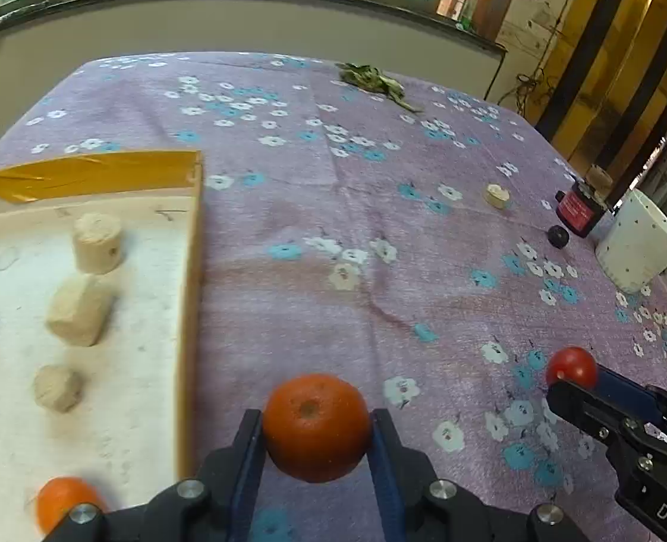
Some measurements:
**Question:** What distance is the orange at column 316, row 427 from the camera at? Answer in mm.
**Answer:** 97 mm

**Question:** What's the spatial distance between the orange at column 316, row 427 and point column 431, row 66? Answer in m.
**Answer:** 1.458 m

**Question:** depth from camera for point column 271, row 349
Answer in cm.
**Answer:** 19.8 cm

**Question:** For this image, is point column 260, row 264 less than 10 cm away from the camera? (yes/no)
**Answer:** no

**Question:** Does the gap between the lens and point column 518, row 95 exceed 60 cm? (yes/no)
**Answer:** yes

